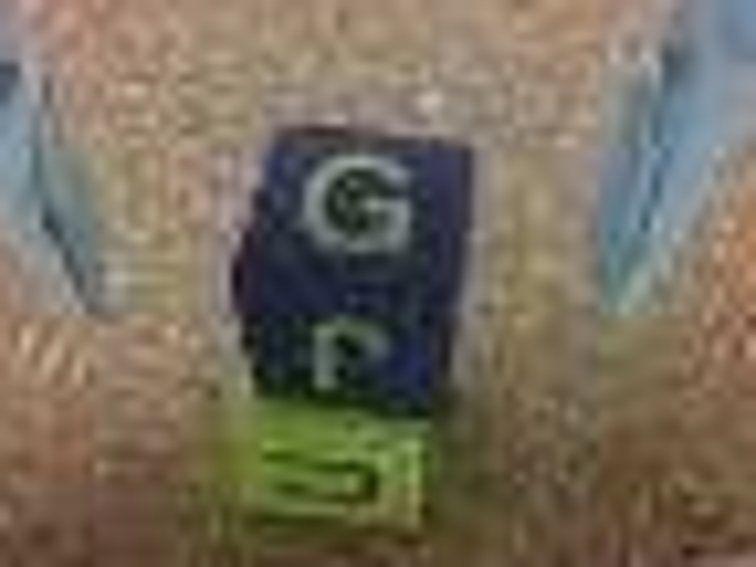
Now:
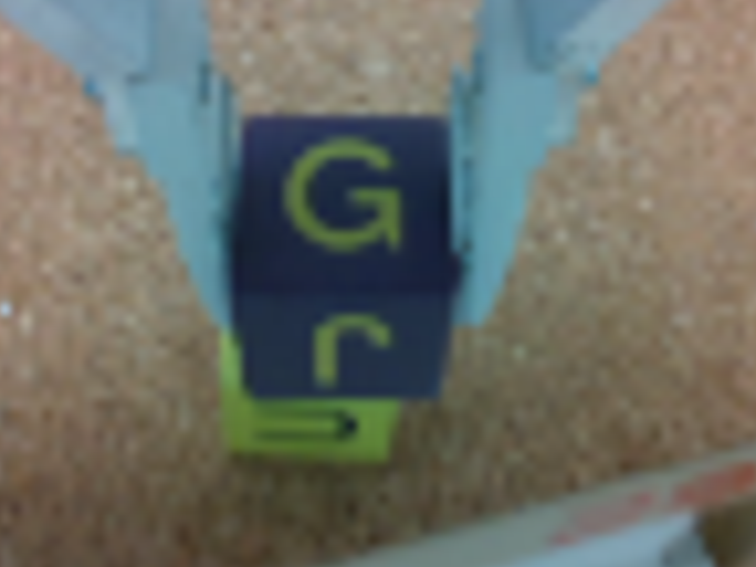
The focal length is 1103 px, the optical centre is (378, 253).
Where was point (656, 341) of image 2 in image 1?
[728, 408]
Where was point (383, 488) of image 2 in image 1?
[412, 559]
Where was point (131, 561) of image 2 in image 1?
out of view
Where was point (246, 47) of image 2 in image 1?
[299, 85]
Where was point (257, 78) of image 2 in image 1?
[307, 117]
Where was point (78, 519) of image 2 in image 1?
out of view
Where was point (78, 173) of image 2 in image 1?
[116, 209]
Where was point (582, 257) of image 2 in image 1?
[648, 312]
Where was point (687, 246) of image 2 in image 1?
out of view
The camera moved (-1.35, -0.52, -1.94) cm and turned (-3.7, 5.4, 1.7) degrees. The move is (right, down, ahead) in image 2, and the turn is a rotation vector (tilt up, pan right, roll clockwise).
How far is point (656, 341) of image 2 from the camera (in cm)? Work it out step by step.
Same point in image 1: (728, 408)
Lens distortion: small
Corrected for the turn = (728, 408) rotated by (3.7, -5.4, -1.7) degrees = (618, 324)
Shift in x = 618 - 656 = -38 px
Pixels from centre = 618 - 378 = 240 px
Depth = (focal length · move right - pixels from centre · move ahead) / shift = (1103 · (-1.35) - 240 · (-1.94)) / (-38) = (-1489.05 - (-465.6)) / (-38) = -1023.45 / (-38) = 26.9 cm
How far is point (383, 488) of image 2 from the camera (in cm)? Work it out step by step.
Same point in image 1: (412, 559)
Lens distortion: small
Corrected for the turn = (412, 559) rotated by (3.7, -5.4, -1.7) degrees = (316, 484)
Shift in x = 316 - 383 = -67 px
Pixels from centre = 316 - 378 = -62 px
Depth = (focal length · move right - pixels from centre · move ahead) / shift = (1103 · (-1.35) - (-62) · (-1.94)) / (-67) = (-1489.05 - 120.28) / (-67) = -1609.33 / (-67) = 24.0 cm
